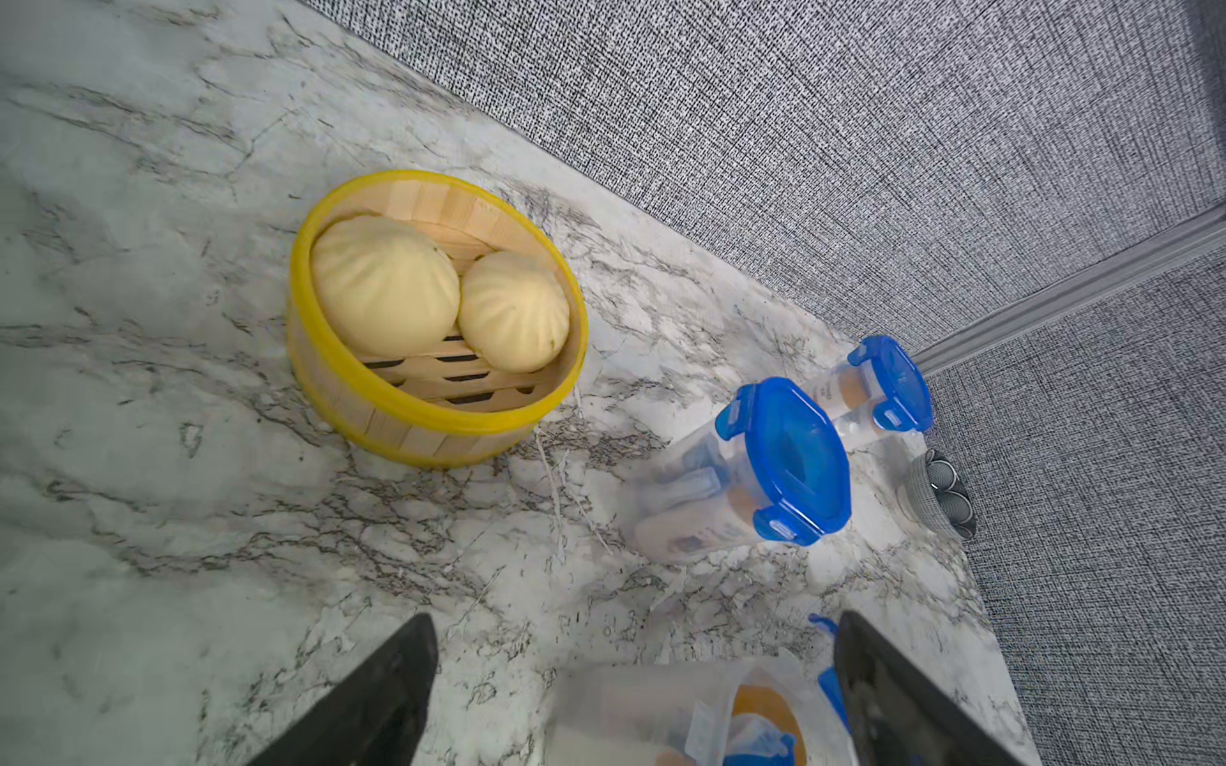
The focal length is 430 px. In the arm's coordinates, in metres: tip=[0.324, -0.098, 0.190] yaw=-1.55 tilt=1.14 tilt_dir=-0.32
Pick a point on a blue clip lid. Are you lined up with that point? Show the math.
Blue clip lid: pixel (794, 445)
Where the gripper would land if lowered straight down: (426, 656)
Error right in the image ≈ 0.135 m
Error up in the image ≈ 0.092 m
Image right, in the arm's axes = (cos(yaw), sin(yaw)) = (cos(-1.55), sin(-1.55)) = (0.021, -1.000)
Image up, in the arm's axes = (-sin(yaw), cos(yaw)) = (1.000, 0.021)
Move = error right × image right + error up × image up = 0.135 × (0.021, -1.000) + 0.092 × (1.000, 0.021) = (0.095, -0.133) m
New position = tip + move = (0.324, -0.098) + (0.095, -0.133) = (0.419, -0.231) m
Distance to move = √(0.095² + (-0.133)²) = 0.163 m
Lined up (within 0.02 m)? 0.163 ≥ 0.02, so no
